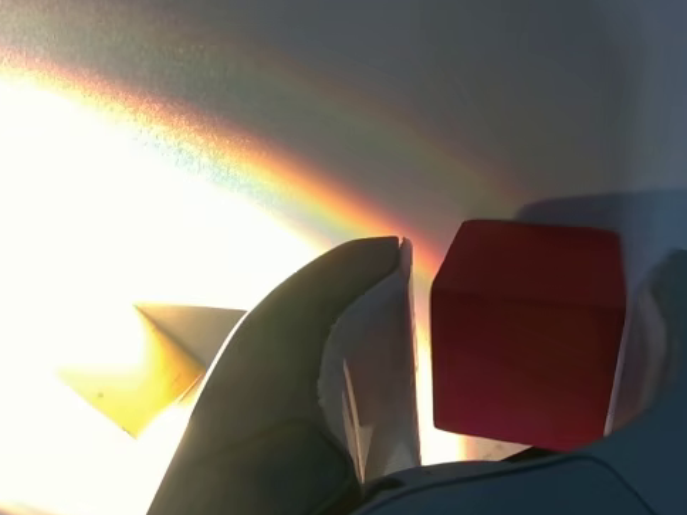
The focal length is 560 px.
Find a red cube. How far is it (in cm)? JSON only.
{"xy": [528, 332], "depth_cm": 10.9}
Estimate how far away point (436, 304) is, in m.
0.114
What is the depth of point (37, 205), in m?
0.187
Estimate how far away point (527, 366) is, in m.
0.113
